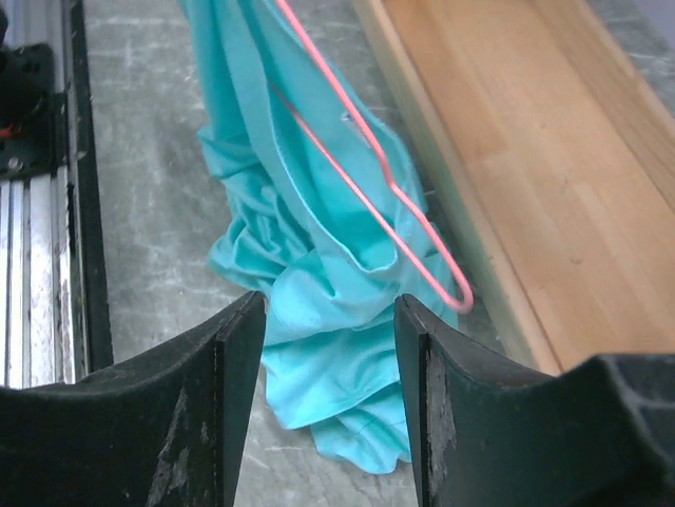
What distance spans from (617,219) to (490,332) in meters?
0.18

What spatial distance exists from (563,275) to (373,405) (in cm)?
22.1

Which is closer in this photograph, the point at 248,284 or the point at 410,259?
the point at 410,259

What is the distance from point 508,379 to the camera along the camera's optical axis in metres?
0.07

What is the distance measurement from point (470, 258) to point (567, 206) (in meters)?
0.12

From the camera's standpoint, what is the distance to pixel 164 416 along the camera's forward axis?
7.0cm

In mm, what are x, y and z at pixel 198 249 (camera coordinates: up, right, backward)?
(1, -150, -422)

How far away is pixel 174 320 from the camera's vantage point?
395 mm

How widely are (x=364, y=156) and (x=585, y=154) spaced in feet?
1.04

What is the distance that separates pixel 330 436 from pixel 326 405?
30mm

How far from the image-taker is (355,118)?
0.24 meters

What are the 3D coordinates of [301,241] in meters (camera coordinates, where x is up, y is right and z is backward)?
(0.008, -0.040, -0.376)

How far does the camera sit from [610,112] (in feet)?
1.51

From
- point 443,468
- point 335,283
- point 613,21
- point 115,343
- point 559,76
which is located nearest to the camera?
point 443,468

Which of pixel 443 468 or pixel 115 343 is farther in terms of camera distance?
pixel 115 343

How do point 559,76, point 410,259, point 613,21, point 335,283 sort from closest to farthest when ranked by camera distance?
point 410,259 < point 335,283 < point 559,76 < point 613,21

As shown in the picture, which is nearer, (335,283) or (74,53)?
(335,283)

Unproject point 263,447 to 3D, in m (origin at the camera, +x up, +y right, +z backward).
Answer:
(-0.167, -0.070, -0.350)

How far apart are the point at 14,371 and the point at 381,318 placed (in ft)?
1.14

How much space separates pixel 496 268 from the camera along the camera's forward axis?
351 mm

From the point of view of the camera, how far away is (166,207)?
442mm

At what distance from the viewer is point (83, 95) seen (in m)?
0.51

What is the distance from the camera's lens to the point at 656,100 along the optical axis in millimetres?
415
